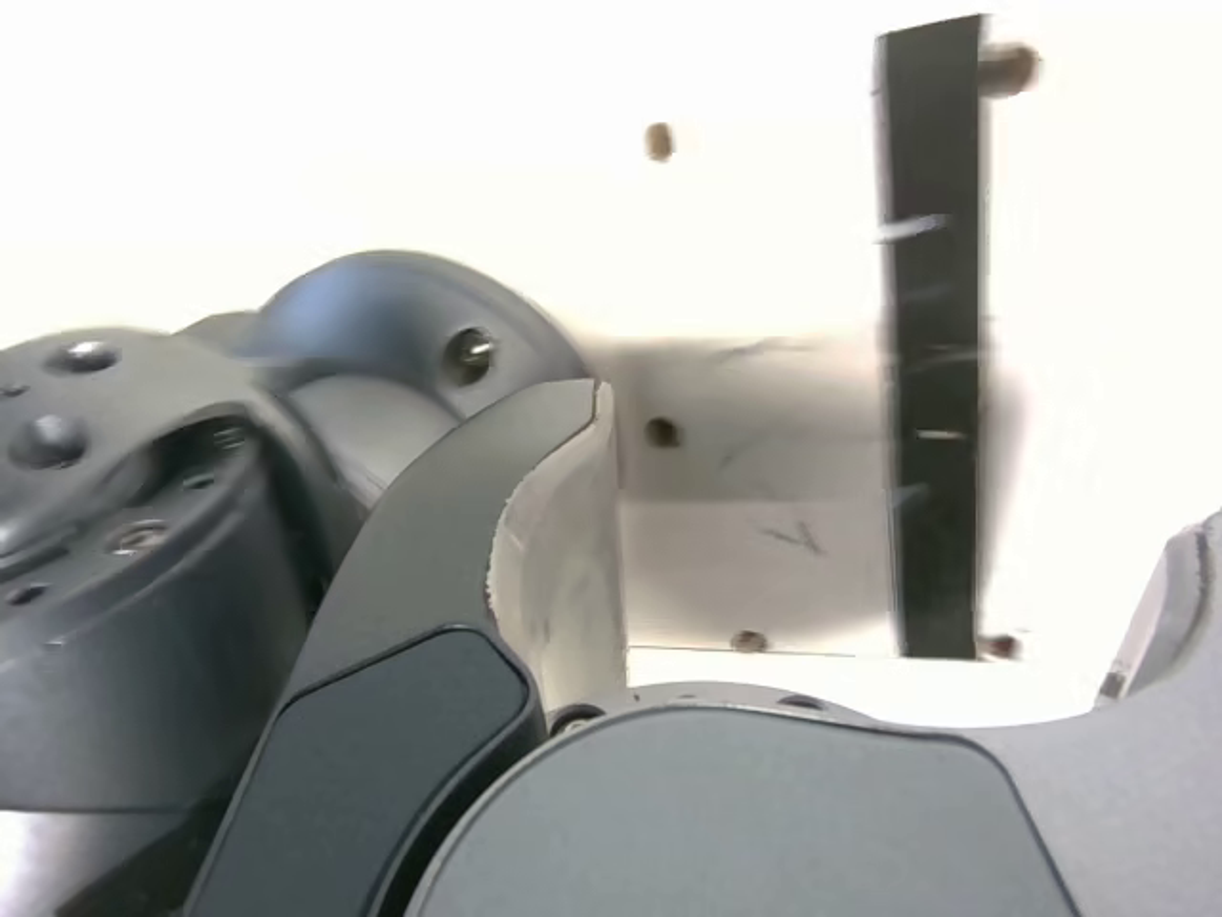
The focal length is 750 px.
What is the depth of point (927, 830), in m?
0.051
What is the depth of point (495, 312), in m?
0.175
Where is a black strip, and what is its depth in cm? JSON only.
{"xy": [930, 342], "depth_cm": 15.9}
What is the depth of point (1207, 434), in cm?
15.4
